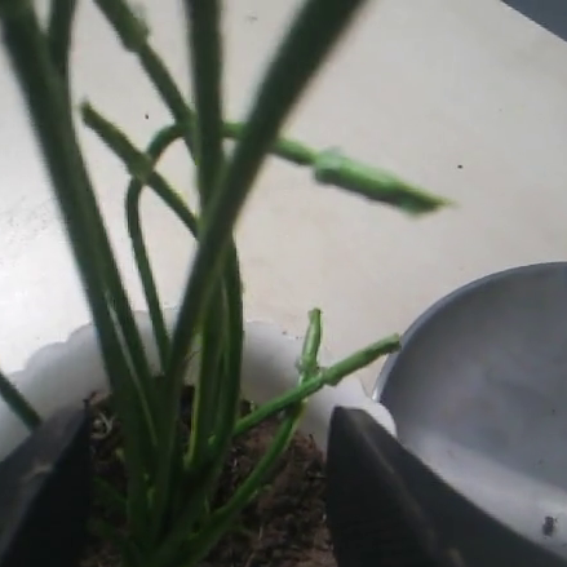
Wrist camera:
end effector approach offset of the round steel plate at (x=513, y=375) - 0.148 m
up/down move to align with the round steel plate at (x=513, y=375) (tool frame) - Down 0.065 m
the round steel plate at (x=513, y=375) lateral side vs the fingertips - Right
